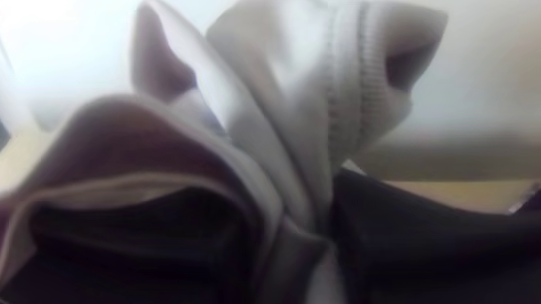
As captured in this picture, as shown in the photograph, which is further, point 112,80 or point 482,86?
point 112,80

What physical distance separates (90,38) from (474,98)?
824 millimetres

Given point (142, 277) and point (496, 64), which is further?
point (496, 64)

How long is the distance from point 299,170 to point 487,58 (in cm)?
53.7

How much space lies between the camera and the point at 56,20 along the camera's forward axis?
685 millimetres

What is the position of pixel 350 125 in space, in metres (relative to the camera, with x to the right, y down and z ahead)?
(0.021, -0.007, 0.089)

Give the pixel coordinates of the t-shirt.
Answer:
(266, 71)

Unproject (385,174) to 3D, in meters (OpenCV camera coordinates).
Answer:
(0.251, 0.057, 0.732)

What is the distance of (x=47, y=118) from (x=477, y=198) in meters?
1.26

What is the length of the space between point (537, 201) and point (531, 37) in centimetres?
29.3

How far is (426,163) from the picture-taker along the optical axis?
676 mm

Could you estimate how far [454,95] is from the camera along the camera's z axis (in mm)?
537

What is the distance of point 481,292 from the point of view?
0.04 metres

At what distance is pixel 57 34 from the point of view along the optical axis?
0.72 meters

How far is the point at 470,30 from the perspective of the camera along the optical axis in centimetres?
44.1

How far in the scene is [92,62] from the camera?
0.75m

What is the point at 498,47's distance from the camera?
17.56 inches

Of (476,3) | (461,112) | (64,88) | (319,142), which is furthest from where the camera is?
(64,88)
